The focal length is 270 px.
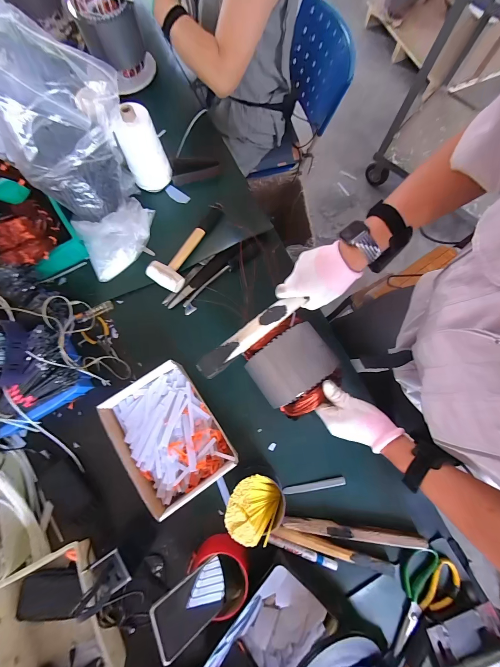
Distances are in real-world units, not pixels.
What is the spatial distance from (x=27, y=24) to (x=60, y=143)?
0.185 m

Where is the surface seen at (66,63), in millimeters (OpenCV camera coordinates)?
(-347, -511, 514)

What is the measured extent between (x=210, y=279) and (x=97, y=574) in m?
0.574

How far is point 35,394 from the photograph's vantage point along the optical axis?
1.690 ft

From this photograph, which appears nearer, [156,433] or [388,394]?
[156,433]

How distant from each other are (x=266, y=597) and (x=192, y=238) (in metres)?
0.748

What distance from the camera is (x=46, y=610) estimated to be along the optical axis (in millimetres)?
493

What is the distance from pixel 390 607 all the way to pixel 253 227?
851 mm

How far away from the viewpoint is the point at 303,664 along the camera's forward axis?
0.414 metres

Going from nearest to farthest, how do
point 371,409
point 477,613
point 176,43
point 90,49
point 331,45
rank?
point 371,409, point 477,613, point 176,43, point 90,49, point 331,45

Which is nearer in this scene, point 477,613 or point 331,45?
point 477,613

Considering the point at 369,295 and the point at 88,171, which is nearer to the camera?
the point at 88,171

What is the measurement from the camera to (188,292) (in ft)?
2.125

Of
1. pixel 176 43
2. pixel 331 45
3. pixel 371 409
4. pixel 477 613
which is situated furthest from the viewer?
pixel 331 45

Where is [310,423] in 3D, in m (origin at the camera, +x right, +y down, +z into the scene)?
(0.134, 0.199, 0.594)

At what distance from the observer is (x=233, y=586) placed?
0.487 m

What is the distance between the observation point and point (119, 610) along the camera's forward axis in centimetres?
47.0

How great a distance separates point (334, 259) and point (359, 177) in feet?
5.660

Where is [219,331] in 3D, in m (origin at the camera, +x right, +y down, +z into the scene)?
(-0.071, -0.004, 0.634)

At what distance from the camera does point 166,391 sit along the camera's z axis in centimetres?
56.3

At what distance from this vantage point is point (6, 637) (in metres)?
0.467

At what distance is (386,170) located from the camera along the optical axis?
162.7 cm

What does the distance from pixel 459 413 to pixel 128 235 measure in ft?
2.326
